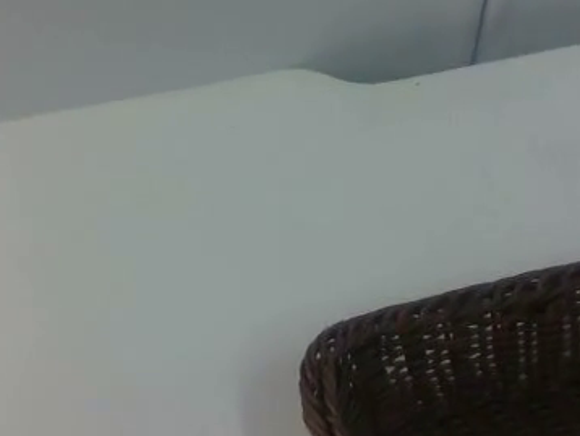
Prompt: At what distance from the camera does the surface at <26, 211> appear?
Response: about 590 mm

Prompt: The surface at <428, 286> — depth?
Response: about 558 mm

Prompt: How distant is the surface at <396, 145> from the surface at <428, 286>?
Response: about 108 mm

